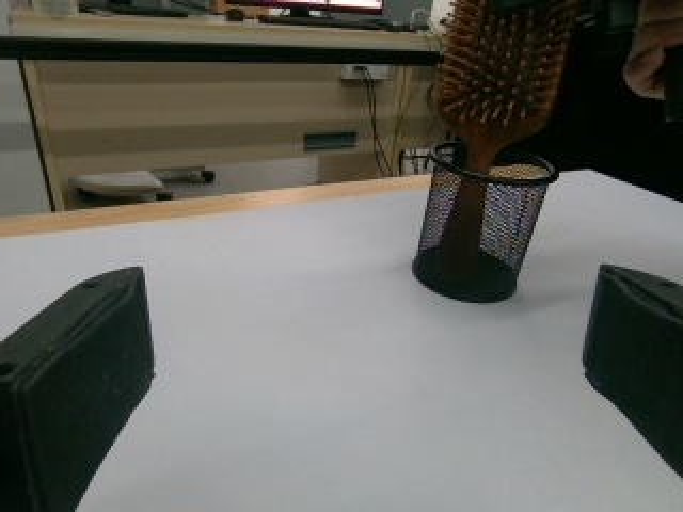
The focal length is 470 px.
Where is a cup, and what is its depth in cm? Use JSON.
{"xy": [483, 208], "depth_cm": 31.1}
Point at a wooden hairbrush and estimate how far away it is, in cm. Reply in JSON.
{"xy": [506, 50], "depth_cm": 32.1}
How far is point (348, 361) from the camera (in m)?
0.279
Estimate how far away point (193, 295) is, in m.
0.329
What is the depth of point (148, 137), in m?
1.392
